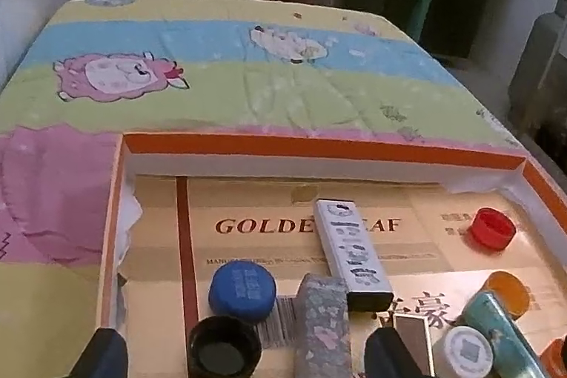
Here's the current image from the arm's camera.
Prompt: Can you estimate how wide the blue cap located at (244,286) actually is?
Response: 0.029 m

